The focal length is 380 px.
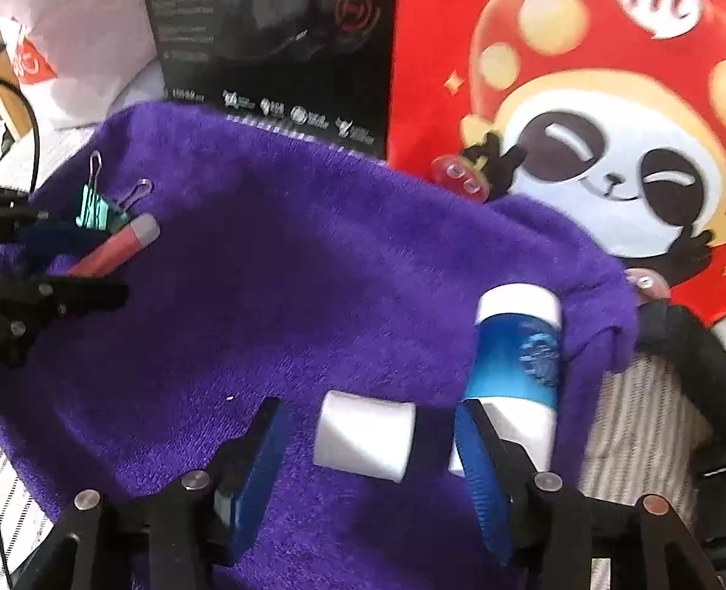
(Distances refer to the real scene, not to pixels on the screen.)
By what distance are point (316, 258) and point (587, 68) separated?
0.490 feet

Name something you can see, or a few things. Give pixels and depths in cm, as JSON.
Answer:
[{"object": "blue-and-white tube", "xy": [519, 358], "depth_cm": 12.5}]

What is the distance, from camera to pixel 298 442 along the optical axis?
0.141 metres

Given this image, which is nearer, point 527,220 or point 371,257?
point 527,220

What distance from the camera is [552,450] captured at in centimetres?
11.6

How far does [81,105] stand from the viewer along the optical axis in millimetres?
242

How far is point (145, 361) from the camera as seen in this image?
15.6 centimetres

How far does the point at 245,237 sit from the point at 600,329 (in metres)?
0.174

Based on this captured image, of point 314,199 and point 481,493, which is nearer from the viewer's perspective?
point 481,493

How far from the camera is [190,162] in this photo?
0.212m

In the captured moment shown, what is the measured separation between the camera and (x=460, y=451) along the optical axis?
0.106 m

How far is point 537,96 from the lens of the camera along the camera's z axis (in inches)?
5.13

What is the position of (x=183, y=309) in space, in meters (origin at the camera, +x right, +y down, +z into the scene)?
(-0.087, 0.007, 0.170)

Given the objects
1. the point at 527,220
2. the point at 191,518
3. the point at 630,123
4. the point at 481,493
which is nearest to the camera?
the point at 191,518

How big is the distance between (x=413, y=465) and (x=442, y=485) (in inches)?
0.55

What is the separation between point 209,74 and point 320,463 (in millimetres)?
267

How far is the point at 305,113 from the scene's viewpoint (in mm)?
227

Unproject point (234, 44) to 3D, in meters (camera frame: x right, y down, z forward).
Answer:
(-0.085, -0.165, 0.201)
